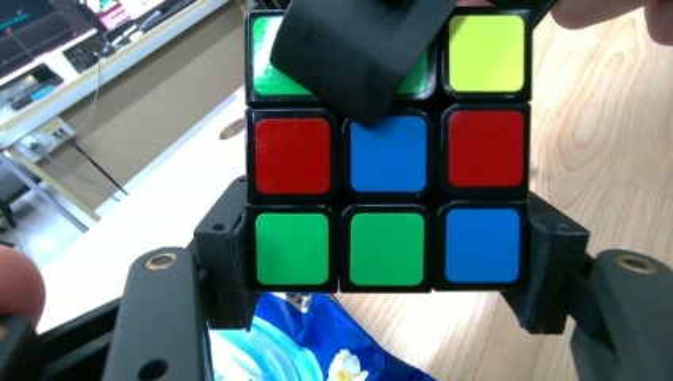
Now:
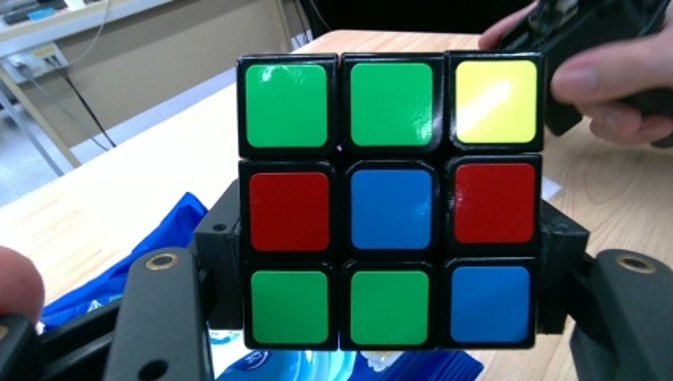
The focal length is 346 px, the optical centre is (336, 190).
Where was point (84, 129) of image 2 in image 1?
[103, 189]
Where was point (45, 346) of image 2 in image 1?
on the gripper
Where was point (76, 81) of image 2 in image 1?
[86, 147]
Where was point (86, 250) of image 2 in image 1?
hidden
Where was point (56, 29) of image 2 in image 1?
[57, 103]
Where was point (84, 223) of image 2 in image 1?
[88, 291]
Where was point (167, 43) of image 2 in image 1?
[160, 91]
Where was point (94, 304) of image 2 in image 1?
hidden
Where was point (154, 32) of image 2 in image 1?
[146, 83]
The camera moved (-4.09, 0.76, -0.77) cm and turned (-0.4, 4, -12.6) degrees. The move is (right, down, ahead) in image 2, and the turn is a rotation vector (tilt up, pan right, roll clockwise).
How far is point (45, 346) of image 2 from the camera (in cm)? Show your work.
Match in image 1: it moves with the camera, so can't triangulate
Depth ≈ 5.9 cm
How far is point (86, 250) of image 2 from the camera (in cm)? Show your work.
Match in image 1: hidden, so can't triangulate
Depth ≈ 28.1 cm
